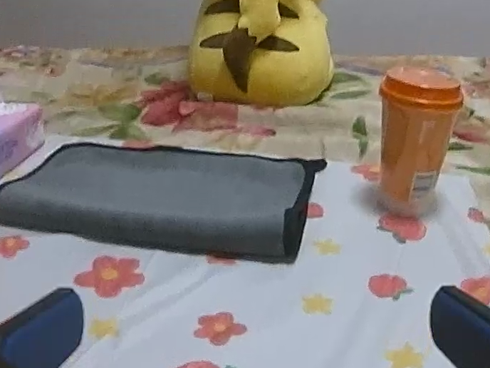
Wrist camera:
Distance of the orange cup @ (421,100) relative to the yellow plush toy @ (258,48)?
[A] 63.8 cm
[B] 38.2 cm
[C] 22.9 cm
[B] 38.2 cm
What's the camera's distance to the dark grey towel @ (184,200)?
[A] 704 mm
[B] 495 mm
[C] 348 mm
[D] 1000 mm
[B] 495 mm
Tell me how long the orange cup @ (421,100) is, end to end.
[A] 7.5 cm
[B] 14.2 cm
[B] 14.2 cm
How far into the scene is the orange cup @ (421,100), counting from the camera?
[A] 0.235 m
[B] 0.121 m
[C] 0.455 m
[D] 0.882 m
[C] 0.455 m
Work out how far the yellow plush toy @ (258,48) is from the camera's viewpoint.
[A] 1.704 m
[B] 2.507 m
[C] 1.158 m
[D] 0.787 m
[D] 0.787 m
